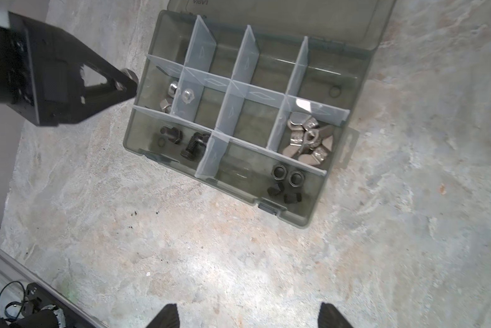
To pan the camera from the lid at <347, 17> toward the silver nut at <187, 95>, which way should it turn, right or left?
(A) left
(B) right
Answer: A
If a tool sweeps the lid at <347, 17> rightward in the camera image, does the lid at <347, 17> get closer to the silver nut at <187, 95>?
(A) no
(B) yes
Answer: A
